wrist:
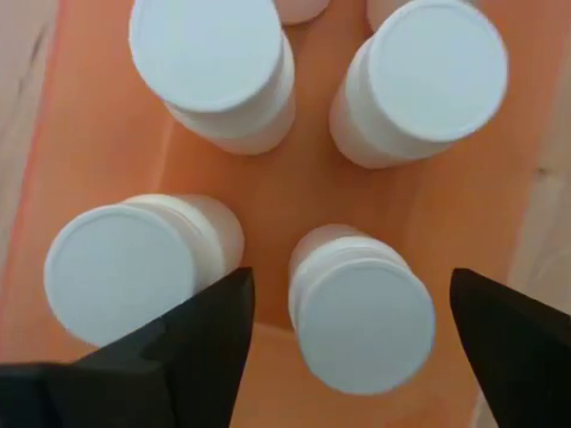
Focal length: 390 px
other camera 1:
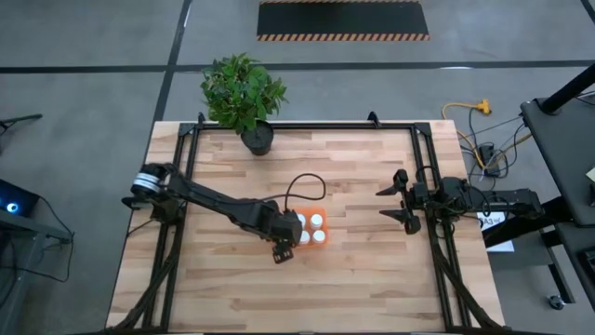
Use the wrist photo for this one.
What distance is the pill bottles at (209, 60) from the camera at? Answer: approx. 93 mm
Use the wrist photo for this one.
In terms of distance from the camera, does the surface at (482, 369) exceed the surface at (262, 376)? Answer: no
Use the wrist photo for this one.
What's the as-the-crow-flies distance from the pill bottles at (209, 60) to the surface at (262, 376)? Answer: approx. 132 mm
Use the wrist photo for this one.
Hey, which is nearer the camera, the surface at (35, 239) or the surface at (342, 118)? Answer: the surface at (342, 118)
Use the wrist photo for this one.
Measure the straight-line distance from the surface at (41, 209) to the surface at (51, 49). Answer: approx. 65 mm
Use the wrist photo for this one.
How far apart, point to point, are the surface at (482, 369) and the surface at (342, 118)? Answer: approx. 87 mm
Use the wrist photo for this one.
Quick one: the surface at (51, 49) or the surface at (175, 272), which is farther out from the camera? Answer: the surface at (51, 49)
